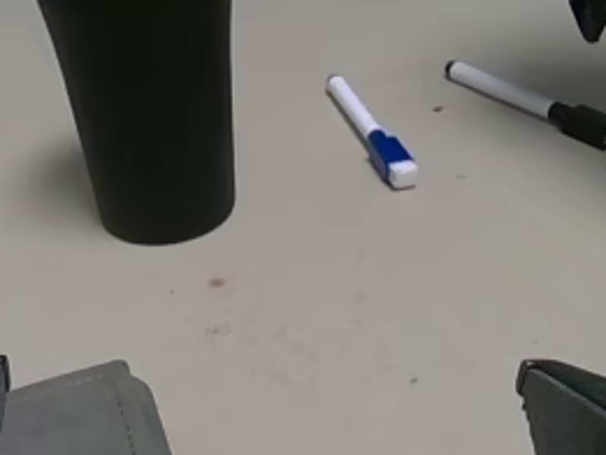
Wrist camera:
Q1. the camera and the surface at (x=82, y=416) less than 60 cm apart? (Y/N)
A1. Y

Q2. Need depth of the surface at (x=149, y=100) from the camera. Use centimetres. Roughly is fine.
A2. Around 33 cm.

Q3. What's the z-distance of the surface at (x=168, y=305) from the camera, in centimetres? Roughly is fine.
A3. The depth is 34 cm.

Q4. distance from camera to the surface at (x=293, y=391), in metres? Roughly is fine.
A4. It's roughly 0.30 m from the lens.

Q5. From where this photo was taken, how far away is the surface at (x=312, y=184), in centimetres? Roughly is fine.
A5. The depth is 41 cm.

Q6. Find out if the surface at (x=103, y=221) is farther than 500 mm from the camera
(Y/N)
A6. N

